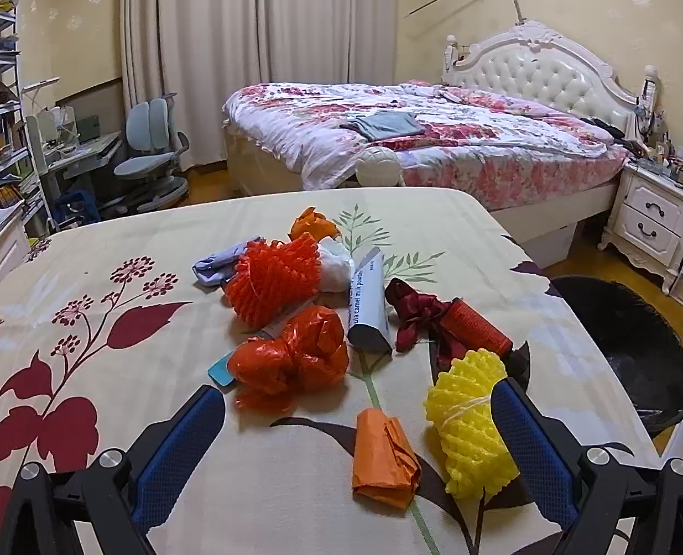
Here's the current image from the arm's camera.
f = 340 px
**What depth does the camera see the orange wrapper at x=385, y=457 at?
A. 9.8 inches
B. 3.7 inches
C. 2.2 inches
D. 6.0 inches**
D. 6.0 inches

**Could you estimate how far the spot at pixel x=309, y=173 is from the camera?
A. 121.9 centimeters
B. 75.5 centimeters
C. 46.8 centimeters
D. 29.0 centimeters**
B. 75.5 centimeters

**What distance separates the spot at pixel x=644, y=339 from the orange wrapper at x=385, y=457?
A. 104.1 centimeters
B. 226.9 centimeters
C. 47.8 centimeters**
C. 47.8 centimeters

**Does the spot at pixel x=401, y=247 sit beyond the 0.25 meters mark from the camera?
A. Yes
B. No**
A. Yes

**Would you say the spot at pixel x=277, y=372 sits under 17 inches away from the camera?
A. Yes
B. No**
A. Yes

